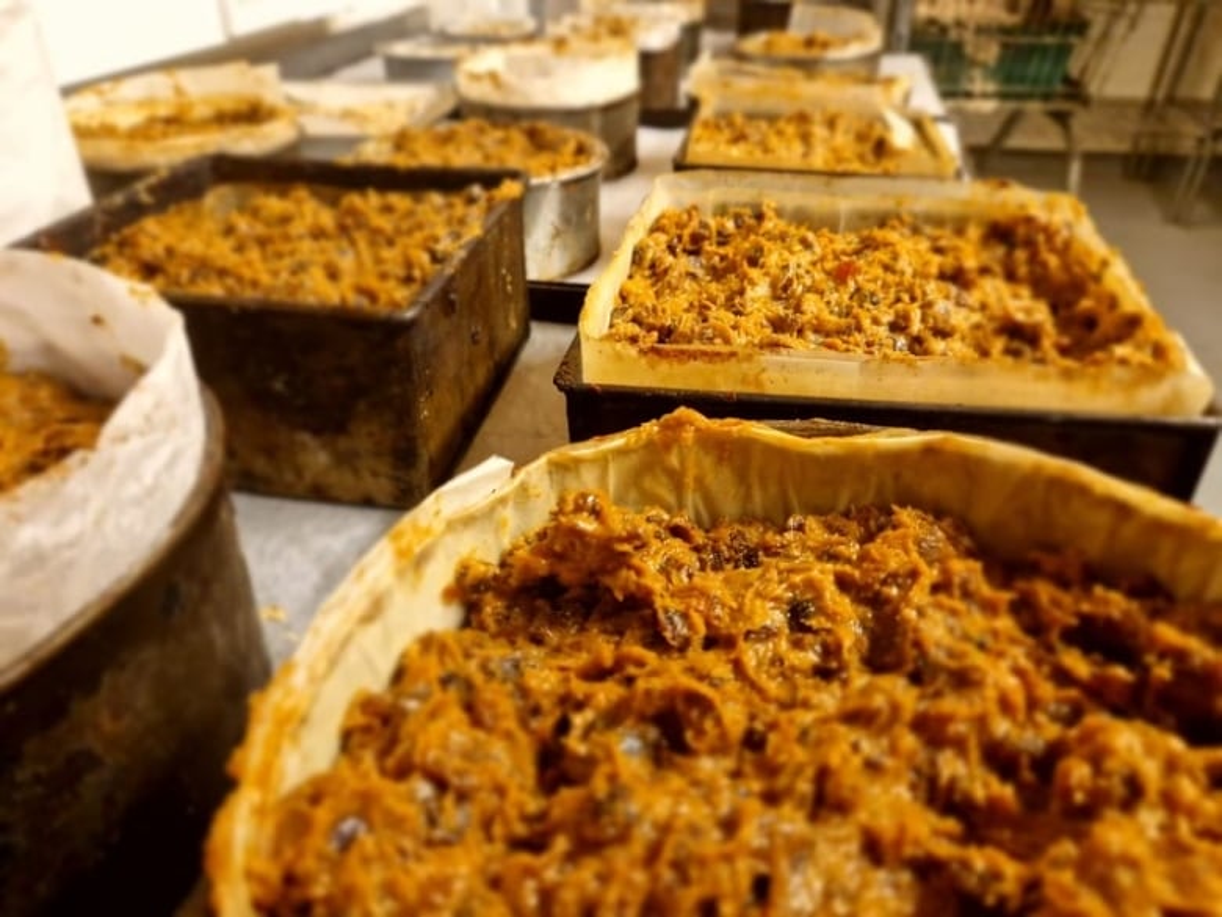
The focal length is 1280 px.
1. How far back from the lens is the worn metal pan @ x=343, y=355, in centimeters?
Depth: 64.4 centimeters.
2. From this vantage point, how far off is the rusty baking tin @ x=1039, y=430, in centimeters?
It's about 52.2 centimeters away.
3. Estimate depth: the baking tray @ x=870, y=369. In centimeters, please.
Approximately 52.5 centimeters.
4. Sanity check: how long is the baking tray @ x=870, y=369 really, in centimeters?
About 24.4 centimeters, I think.
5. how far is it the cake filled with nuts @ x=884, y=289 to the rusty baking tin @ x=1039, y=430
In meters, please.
About 0.121 meters, straight-line.
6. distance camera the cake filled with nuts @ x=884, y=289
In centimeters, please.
About 61.1 centimeters.
